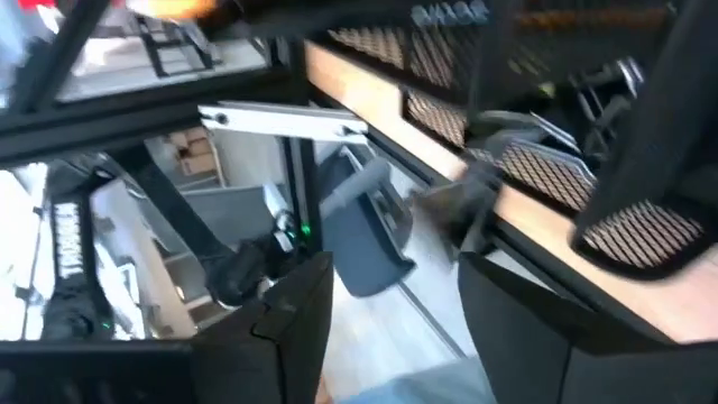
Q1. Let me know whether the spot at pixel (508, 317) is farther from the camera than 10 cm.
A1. no

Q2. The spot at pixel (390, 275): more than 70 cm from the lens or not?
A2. yes

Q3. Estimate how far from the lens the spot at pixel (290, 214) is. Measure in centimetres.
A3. The spot at pixel (290, 214) lies at roughly 48.2 cm from the camera.

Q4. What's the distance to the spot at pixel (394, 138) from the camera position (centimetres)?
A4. The z-distance from the camera to the spot at pixel (394, 138) is 26.3 cm.

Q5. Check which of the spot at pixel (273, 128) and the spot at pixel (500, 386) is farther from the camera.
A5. From the camera's viewpoint, the farther of the spot at pixel (273, 128) and the spot at pixel (500, 386) is the spot at pixel (273, 128).

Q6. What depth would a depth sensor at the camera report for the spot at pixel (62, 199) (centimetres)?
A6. The z-distance from the camera to the spot at pixel (62, 199) is 43.1 cm.

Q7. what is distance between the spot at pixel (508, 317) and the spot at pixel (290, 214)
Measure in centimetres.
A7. The vector from the spot at pixel (508, 317) to the spot at pixel (290, 214) has a length of 42.5 cm.

